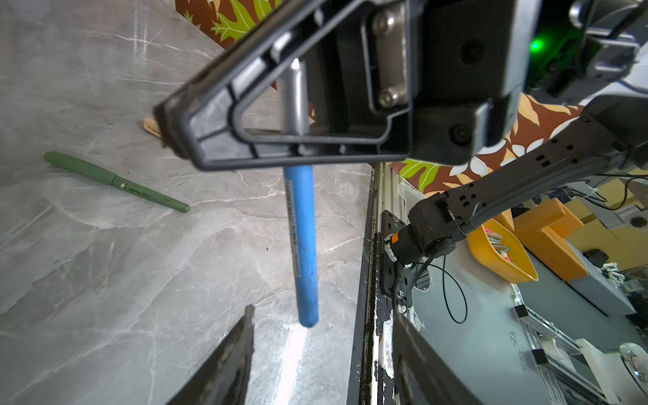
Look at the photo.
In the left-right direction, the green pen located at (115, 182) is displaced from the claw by 23.3 cm to the left.
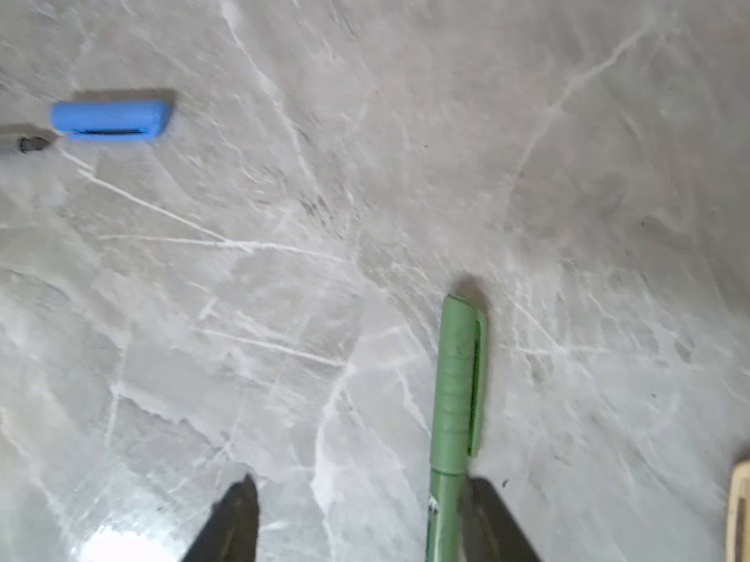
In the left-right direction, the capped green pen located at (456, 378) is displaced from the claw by 3.7 cm to the right.
